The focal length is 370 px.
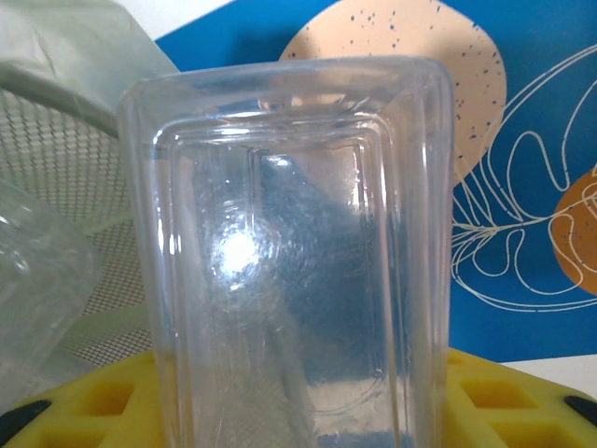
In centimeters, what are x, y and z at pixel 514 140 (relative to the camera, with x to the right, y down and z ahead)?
(16.1, -6.2, 27.2)

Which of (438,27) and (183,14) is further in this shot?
(183,14)

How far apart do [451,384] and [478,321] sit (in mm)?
354

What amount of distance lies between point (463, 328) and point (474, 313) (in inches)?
0.95

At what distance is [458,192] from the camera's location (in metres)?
0.30

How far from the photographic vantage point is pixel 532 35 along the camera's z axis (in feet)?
0.77

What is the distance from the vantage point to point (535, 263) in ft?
1.07

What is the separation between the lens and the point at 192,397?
6.4 cm

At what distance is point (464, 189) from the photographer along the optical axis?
30.0 cm

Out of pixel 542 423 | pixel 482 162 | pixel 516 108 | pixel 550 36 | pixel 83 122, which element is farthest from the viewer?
pixel 482 162

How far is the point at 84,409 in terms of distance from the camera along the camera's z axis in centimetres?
6.2

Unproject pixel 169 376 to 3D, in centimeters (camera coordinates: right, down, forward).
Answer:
(-2.3, 2.8, 6.6)

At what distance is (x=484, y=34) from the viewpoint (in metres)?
0.24

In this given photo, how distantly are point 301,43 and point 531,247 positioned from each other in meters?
0.26

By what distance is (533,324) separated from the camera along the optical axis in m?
0.36

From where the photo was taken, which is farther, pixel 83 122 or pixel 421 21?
pixel 421 21

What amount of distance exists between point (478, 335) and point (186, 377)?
393 millimetres
